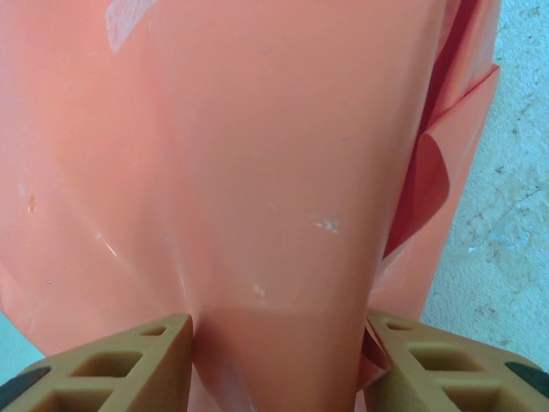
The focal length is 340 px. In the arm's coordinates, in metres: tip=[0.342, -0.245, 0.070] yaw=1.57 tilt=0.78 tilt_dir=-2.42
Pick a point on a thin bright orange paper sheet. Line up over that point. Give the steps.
Thin bright orange paper sheet: pixel (249, 166)
Going straight down, the gripper lands at: (278, 330)
Error right in the picture ≈ 0.003 m
Error up in the picture ≈ 0.042 m
Picture right, in the arm's axes = (cos(yaw), sin(yaw)) = (cos(1.57), sin(1.57)) = (0.001, 1.000)
Picture up, in the arm's axes = (-sin(yaw), cos(yaw)) = (-1.000, 0.001)
Move = error right * picture right + error up * picture up = 0.003 * (0.001, 1.000) + 0.042 * (-1.000, 0.001) = (-0.042, 0.003) m
Target = tip + move = (0.342, -0.245) + (-0.042, 0.003) = (0.300, -0.242) m
Length of the move = sqrt((-0.042)^2 + 0.003^2) = 0.042 m
Lined up to begin with (within 0.02 m)? 0.042 >= 0.02, so no
